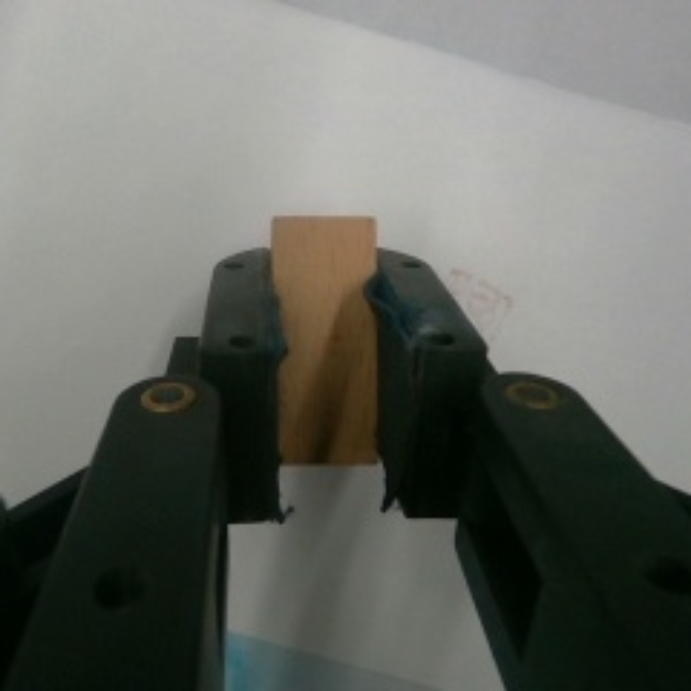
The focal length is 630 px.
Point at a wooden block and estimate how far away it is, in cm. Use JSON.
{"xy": [323, 249], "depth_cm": 9.9}
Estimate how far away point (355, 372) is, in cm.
10.0
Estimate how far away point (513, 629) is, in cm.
7.0
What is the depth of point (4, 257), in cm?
11.0
